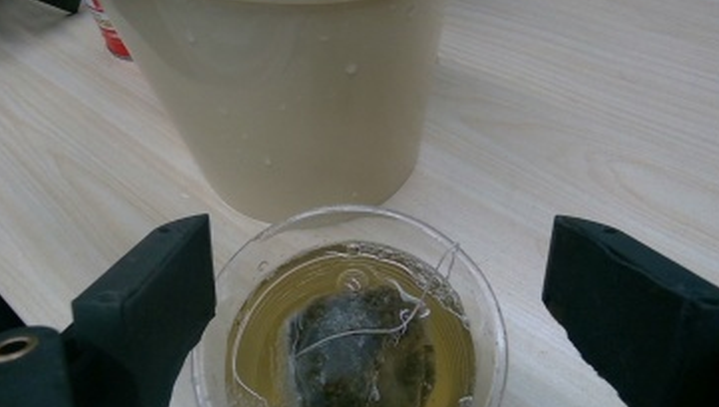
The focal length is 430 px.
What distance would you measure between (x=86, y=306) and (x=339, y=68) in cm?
11.1

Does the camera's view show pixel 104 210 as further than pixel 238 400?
Yes

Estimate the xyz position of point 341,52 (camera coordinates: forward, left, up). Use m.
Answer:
(0.142, 0.006, 0.049)

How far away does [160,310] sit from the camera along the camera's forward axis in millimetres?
71

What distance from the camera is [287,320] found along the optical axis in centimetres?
11.7

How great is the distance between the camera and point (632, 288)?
7.4 cm

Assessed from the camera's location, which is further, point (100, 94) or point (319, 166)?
point (100, 94)

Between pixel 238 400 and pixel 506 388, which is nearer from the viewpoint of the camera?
pixel 238 400

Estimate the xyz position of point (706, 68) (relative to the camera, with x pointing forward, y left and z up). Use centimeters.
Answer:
(30.5, -23.6, 9.2)

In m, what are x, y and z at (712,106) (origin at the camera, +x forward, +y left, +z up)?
(0.282, -0.222, 0.061)

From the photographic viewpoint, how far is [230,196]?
0.742 ft

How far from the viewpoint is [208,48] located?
0.144 m

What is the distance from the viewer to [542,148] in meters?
0.261

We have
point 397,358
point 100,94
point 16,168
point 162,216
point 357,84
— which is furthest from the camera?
point 100,94

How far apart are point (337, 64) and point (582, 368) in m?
0.159

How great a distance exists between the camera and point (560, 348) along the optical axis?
190 millimetres

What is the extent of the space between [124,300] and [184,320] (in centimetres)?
2.1

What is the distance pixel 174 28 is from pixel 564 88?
0.825 feet

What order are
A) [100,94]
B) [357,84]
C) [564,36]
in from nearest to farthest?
[357,84], [100,94], [564,36]

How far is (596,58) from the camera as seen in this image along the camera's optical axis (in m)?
0.314

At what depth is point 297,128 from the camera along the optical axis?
0.170m

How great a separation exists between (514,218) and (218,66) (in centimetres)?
16.4

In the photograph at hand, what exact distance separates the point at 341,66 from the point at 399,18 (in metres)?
0.024
